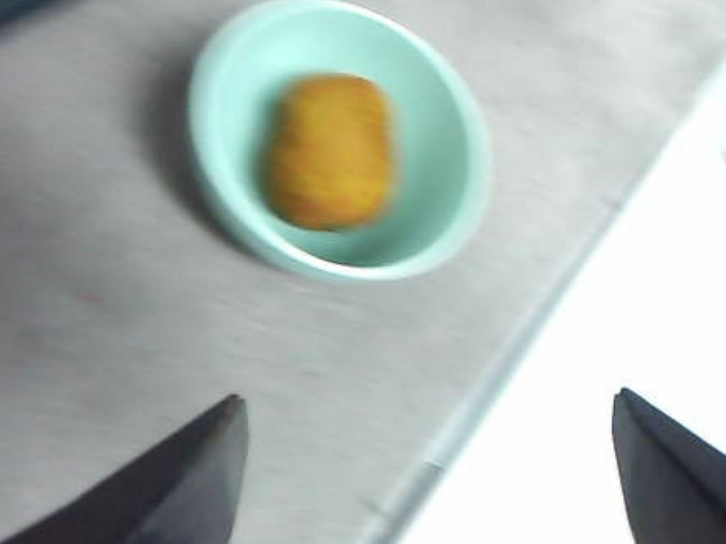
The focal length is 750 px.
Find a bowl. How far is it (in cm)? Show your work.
Position in the image: (437, 166)
Edge pixels: (191, 138), (487, 138)
Apparent size = 487 - 191 = 296 px
Physical size: about 12.6 cm
Distance = focal length * physical size / apparent size = 750 * 12.6 / 296 = 31.9 cm
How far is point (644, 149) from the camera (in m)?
0.464
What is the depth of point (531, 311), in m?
0.381
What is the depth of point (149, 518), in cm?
8.7
